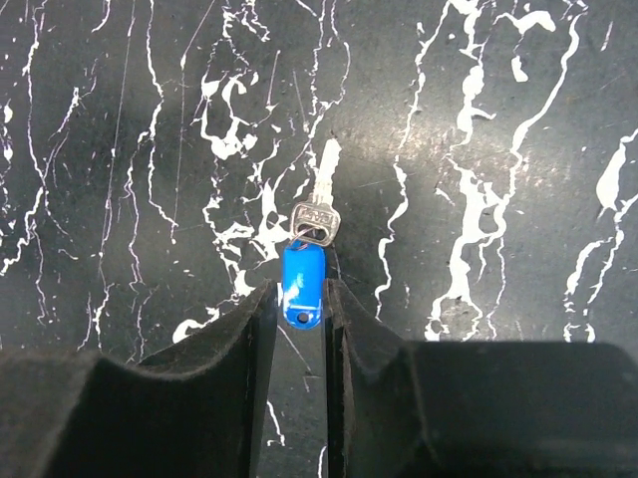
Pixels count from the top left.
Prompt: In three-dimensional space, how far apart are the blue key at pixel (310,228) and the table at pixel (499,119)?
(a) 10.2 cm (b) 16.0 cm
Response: a

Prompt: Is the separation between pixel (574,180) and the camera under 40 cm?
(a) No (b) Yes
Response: b

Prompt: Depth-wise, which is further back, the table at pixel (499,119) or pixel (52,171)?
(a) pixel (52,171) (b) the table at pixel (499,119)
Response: a

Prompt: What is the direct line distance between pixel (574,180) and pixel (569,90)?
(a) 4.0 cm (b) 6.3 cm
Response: a

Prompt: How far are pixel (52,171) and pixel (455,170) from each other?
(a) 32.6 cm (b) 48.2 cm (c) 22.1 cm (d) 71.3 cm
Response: c

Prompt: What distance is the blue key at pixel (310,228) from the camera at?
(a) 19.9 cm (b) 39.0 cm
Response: a

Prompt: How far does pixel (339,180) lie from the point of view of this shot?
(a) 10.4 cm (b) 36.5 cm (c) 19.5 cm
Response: c

